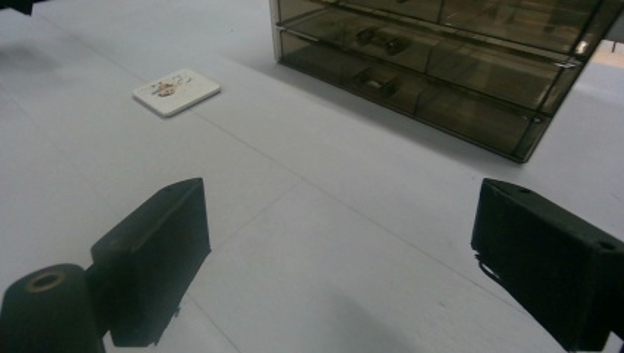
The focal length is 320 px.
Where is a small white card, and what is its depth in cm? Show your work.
Position in the image: (183, 88)
Opposite edges: (147, 105), (205, 76)
Size in the image = √((205 - 147)² + (105 - 76)²) = 65 px
Real size ≈ 5.7 cm
Distance = focal length · real size / size in the image = 320 · 5.7 / 65 = 28.1 cm
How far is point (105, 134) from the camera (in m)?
0.244
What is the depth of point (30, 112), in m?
0.266
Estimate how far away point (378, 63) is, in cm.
24.2
